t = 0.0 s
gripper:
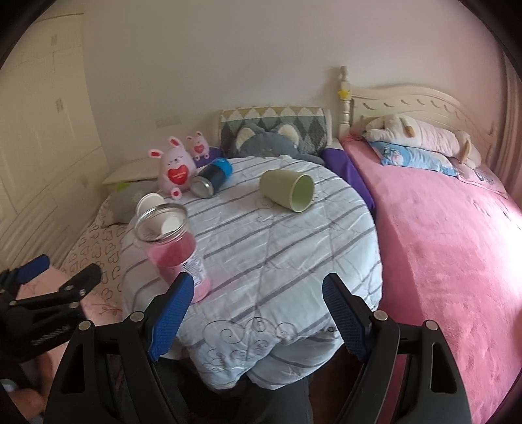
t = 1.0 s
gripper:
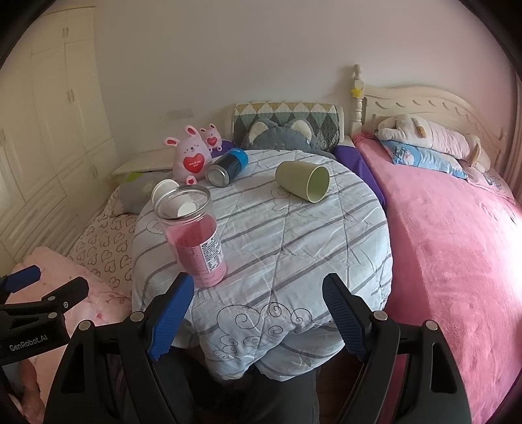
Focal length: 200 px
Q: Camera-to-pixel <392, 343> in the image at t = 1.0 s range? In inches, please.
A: 2.1 in
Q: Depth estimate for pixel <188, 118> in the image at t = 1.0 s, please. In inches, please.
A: 55.6 in
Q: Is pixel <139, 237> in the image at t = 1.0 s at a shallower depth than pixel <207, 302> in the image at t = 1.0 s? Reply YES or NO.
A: NO
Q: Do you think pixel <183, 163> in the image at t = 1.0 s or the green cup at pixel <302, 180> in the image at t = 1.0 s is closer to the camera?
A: the green cup at pixel <302, 180> in the image at t = 1.0 s
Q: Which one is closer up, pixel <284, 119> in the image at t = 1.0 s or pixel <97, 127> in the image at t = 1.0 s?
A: pixel <284, 119> in the image at t = 1.0 s
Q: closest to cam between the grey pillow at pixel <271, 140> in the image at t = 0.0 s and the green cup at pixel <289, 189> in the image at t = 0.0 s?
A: the green cup
